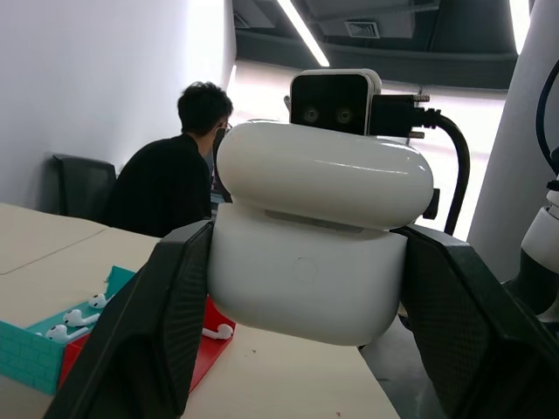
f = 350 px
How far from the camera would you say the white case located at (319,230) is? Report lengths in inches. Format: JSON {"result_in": 3.4}
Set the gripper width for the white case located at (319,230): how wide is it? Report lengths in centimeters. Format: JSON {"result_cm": 4.9}
